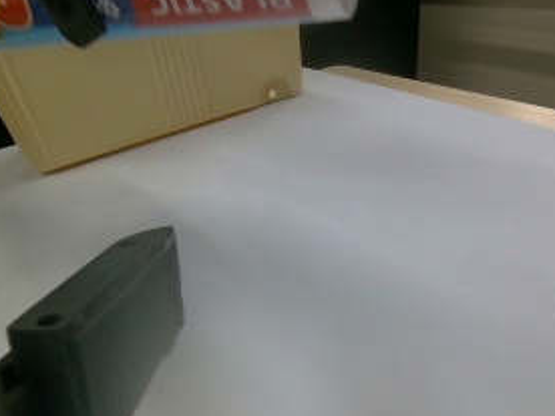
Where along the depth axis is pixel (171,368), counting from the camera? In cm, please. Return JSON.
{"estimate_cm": 23}
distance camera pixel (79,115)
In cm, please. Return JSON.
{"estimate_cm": 45}
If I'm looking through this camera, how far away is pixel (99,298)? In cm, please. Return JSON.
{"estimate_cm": 7}
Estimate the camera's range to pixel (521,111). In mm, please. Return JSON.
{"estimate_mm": 464}
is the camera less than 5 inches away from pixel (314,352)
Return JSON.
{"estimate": false}
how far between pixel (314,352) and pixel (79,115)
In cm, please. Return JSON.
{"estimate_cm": 35}
